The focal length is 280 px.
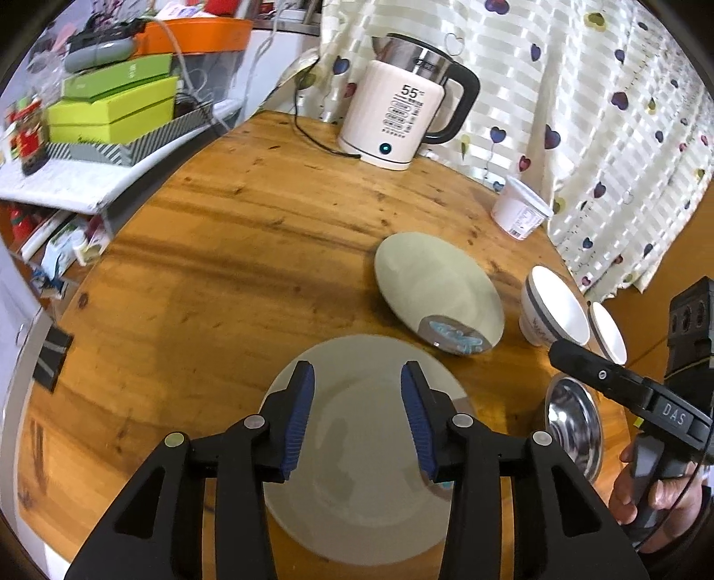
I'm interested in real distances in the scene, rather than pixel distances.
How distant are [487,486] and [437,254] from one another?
268mm

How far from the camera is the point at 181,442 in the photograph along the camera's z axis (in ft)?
0.207

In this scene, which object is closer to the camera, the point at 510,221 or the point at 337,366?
the point at 337,366

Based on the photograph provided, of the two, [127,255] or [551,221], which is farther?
[551,221]

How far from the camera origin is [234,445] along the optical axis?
0.066m

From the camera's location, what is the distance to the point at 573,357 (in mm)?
123

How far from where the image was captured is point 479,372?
231 mm

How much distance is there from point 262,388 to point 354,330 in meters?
0.086

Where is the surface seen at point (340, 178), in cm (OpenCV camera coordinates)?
(-2.0, -16.9, 35.9)

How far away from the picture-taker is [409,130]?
384mm

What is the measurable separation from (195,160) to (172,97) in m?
0.170

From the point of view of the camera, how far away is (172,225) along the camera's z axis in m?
0.216

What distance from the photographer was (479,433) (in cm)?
7.0

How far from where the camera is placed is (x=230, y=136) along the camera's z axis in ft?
1.171

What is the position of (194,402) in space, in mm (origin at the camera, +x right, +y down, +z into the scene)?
(-101, 65, 142)

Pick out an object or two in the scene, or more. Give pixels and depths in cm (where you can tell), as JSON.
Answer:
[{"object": "white plastic tub", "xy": [520, 214], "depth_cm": 41.4}, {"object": "round wooden table", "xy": [201, 250], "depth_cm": 21.2}, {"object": "white bowl", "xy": [554, 308]}, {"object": "heart-patterned curtain", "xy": [603, 112]}, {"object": "steel bowl", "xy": [576, 428]}, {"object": "white electric kettle", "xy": [406, 121], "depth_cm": 36.8}]

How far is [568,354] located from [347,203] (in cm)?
28.4

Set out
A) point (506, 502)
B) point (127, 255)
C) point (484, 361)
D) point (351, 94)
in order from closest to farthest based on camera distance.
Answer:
point (506, 502), point (127, 255), point (484, 361), point (351, 94)
